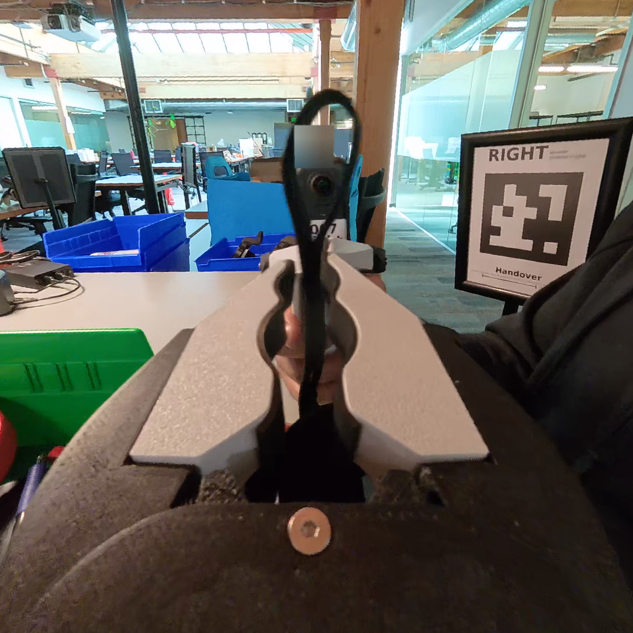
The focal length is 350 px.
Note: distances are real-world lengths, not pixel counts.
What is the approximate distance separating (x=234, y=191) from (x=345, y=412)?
2.990 ft

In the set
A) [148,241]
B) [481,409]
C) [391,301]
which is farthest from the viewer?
[148,241]

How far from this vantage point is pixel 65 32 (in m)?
4.18

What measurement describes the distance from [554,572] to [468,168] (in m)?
0.71

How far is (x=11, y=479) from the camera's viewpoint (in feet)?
0.87

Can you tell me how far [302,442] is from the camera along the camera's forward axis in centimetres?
26.4

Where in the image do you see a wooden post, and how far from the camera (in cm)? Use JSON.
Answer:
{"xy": [381, 60], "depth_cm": 144.0}

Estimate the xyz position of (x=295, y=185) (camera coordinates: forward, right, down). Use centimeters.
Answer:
(12.9, -0.8, -5.0)

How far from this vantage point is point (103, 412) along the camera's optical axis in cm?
7.3

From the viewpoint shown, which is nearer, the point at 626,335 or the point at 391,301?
the point at 391,301

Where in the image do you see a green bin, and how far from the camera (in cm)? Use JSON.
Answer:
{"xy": [19, 370], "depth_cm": 27.1}

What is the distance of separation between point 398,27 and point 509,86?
204.6 centimetres

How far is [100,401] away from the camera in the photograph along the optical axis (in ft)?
0.94

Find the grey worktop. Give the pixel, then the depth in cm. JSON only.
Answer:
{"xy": [127, 303], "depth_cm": 54.8}

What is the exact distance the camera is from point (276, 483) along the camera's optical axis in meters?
0.26

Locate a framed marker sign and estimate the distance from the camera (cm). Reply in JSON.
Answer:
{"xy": [536, 208], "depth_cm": 58.4}

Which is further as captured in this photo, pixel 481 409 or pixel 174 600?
pixel 481 409

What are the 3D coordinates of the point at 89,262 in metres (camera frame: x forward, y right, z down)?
(0.730, -0.487, -0.117)

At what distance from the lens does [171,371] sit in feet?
0.27

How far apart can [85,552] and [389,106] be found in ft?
5.88

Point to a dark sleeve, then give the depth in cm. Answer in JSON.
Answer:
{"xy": [594, 330], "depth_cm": 28.4}

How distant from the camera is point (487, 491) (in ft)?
0.20
